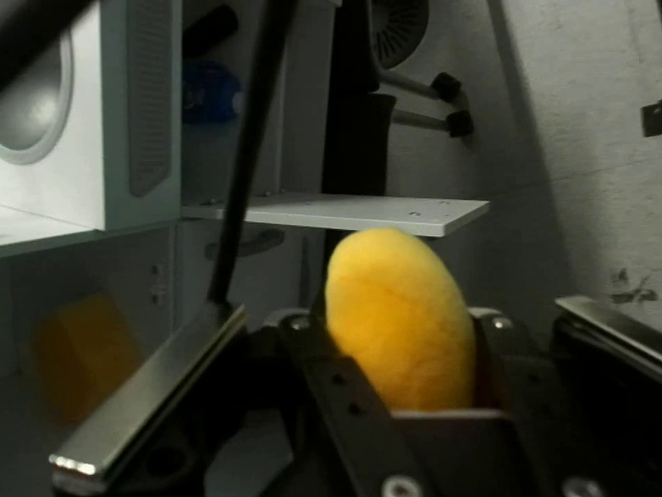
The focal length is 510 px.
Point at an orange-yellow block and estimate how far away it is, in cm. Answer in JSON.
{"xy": [86, 351], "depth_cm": 50.2}
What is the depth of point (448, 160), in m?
1.153
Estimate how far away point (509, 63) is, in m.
1.052
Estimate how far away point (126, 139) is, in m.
0.384
